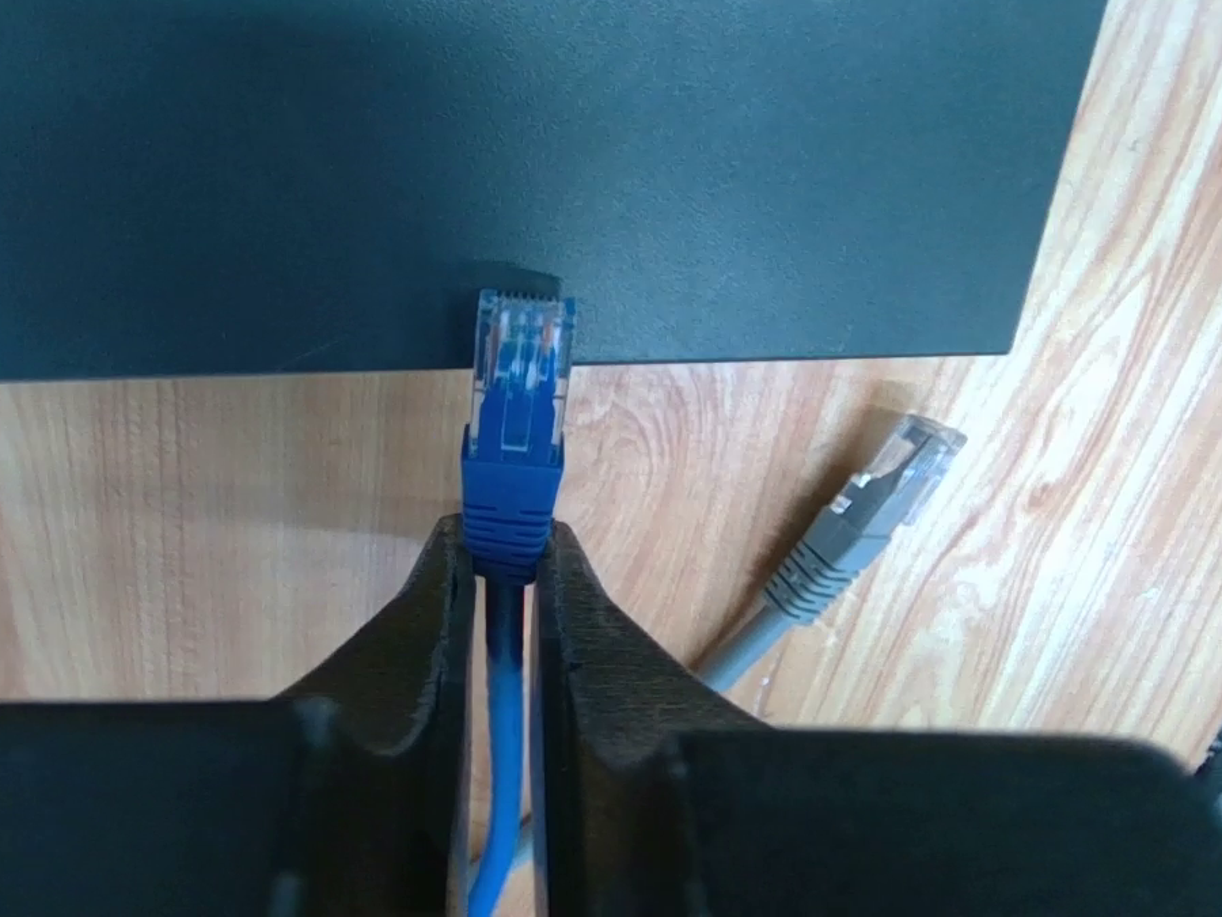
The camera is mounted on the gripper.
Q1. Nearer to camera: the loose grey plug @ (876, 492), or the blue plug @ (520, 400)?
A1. The blue plug.

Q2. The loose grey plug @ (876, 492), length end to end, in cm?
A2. 4.2 centimeters.

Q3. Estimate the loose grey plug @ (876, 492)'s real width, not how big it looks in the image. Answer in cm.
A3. 1.1 centimeters.

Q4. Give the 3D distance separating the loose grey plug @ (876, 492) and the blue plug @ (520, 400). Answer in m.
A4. 0.074 meters.

